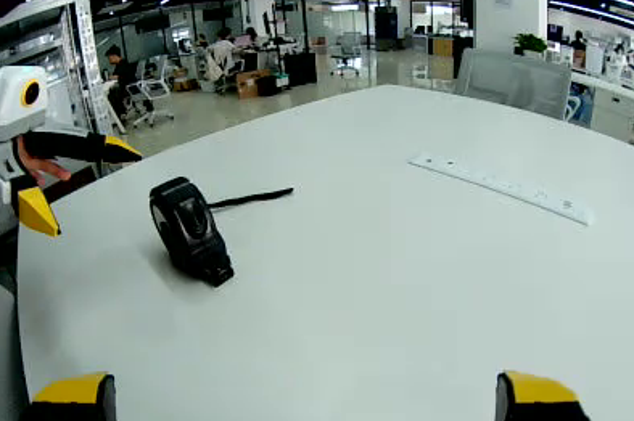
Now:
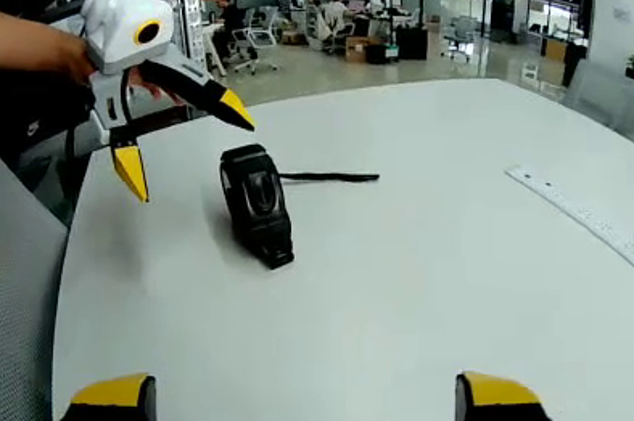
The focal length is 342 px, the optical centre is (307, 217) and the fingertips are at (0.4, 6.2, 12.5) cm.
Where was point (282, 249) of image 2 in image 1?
[222, 265]
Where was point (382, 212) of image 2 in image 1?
[306, 220]
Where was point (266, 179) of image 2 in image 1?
[195, 204]
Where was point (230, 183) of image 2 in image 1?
[163, 216]
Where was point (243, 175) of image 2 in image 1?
[174, 205]
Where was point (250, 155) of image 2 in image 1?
[176, 186]
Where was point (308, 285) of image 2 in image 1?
[253, 293]
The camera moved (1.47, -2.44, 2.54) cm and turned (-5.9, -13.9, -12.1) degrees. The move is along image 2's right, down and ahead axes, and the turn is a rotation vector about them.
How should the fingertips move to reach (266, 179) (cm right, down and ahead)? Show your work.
In image 1: (195, 204)
Lens distortion: too large to triangulate
Estimated depth ≈ 28.6 cm
Right of the camera = (x - centre x) * depth / focal length = (266 - 307) * 28.6 / 342 = -3.4 cm
Down from the camera = (y - centre y) * depth / focal length = (179 - 217) * 28.6 / 342 = -3.2 cm
Offset = (right, down, depth) - fingertips = (-3.4, -3.2, 28.6) - (0.4, 6.2, 12.5) = (-3.8, -9.4, 16.1) cm
If I closed now, would that point be between the fingertips? no
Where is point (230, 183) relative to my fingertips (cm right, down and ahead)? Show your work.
In image 1: (163, 216)
Lens distortion: too large to triangulate
Estimated depth ≈ 29.3 cm
Right of the camera = (x - centre x) * depth / focal length = (230 - 307) * 29.3 / 342 = -6.6 cm
Down from the camera = (y - centre y) * depth / focal length = (183 - 217) * 29.3 / 342 = -2.9 cm
Offset = (right, down, depth) - fingertips = (-6.6, -2.9, 29.3) - (0.4, 6.2, 12.5) = (-7.0, -9.1, 16.8) cm
If I closed now, would that point be between the fingertips? no
